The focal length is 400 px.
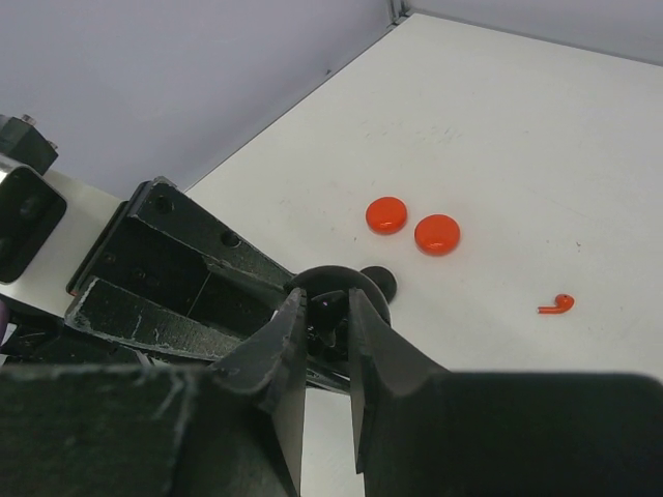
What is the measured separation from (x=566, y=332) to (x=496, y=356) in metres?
0.07

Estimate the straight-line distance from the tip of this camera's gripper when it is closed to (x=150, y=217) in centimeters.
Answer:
8.9

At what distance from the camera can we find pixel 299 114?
0.67 m

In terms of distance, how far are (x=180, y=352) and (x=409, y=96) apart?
55.6cm

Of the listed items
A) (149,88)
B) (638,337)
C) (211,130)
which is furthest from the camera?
(211,130)

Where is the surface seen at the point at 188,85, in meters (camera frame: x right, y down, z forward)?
(-0.232, -0.265, 0.639)

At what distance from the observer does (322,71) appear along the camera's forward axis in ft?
2.58

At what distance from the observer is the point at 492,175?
0.48 metres

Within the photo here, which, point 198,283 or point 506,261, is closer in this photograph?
point 198,283

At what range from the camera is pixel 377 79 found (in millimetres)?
666

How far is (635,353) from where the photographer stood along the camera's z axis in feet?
1.10

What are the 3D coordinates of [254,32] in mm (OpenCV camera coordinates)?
(-130, -362, 661)

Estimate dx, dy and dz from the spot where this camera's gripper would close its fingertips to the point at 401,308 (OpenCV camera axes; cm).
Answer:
(7.3, 4.1, 27.1)

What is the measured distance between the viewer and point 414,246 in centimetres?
45.8

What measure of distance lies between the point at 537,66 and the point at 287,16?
410 millimetres

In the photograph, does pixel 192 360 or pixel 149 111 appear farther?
pixel 149 111

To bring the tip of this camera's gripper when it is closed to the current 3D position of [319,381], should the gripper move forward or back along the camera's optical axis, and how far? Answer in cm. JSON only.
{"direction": "forward", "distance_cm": 2.7}

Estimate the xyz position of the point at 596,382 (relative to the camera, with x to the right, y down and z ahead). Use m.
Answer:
(0.022, 0.011, 0.034)

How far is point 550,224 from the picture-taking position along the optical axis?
1.396 feet

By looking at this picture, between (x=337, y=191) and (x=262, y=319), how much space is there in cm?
34.3

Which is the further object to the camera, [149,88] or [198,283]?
[149,88]

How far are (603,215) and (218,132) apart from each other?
0.60 meters

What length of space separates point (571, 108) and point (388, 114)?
9.49 inches

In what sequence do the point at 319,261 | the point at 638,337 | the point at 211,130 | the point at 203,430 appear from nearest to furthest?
the point at 203,430
the point at 638,337
the point at 319,261
the point at 211,130

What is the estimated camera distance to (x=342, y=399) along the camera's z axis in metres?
0.39

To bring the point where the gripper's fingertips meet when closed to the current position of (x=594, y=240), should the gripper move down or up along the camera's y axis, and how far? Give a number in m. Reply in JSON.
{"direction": "up", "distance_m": 0.029}

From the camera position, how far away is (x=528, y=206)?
1.462ft
